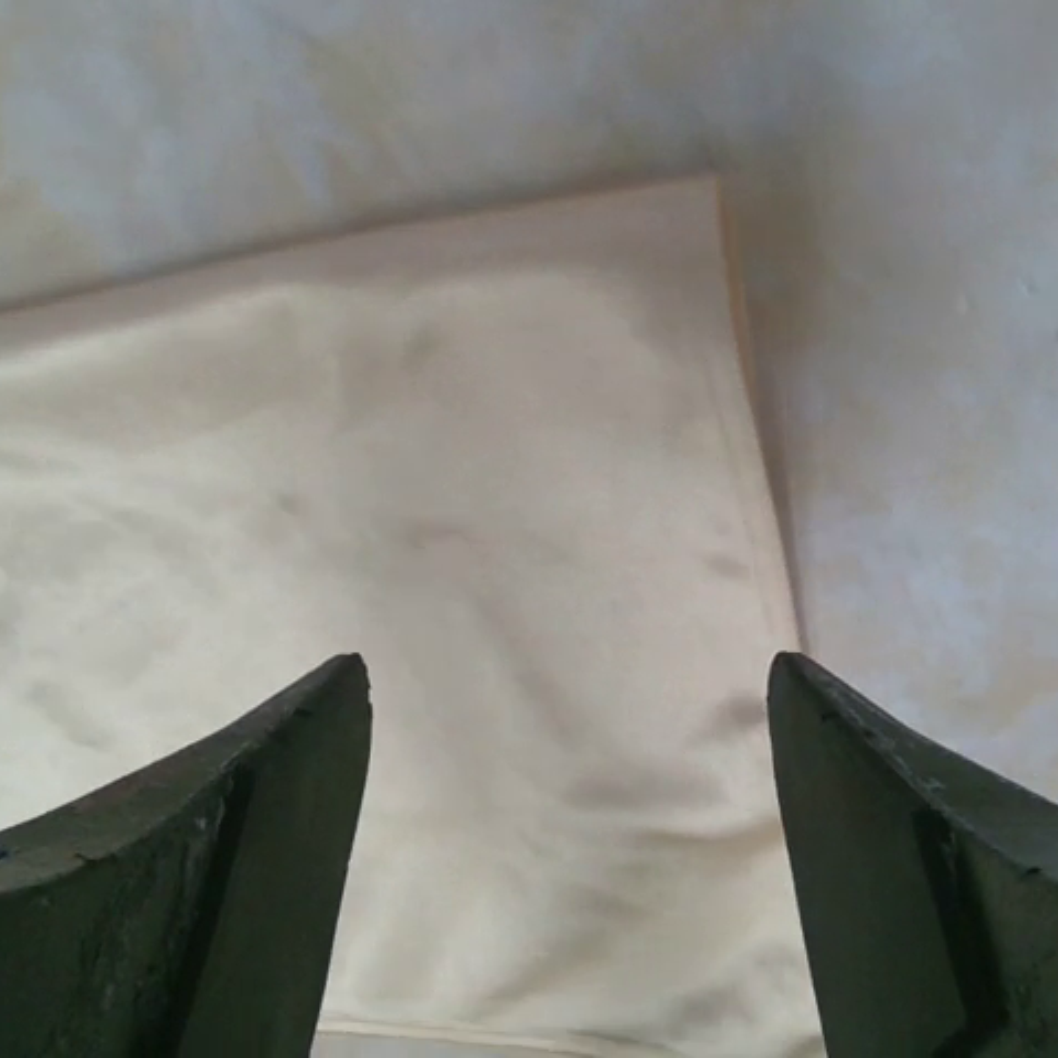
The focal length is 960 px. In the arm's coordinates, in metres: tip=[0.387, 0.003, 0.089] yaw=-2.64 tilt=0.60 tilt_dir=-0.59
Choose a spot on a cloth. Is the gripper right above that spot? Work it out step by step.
Cloth: pixel (38, 523)
Going straight down, the gripper lands at: (671, 520)
Gap right in the picture ≈ -0.186 m
Gap up in the picture ≈ -0.020 m
Picture right, in the arm's axes = (cos(yaw), sin(yaw)) = (cos(-2.64), sin(-2.64)) = (-0.877, -0.481)
Picture up, in the arm's axes = (-sin(yaw), cos(yaw)) = (0.481, -0.877)
Move = gap right × picture right + gap up × picture up = -0.186 × (-0.877, -0.481) + (-0.020) × (0.481, -0.877) = (0.154, 0.107) m
New position = tip + move = (0.387, 0.003) + (0.154, 0.107) = (0.541, 0.110) m
Distance to move = √(0.154² + 0.107²) = 0.188 m
Lined up (within 0.02 m)? 0.188 ≥ 0.02, so no
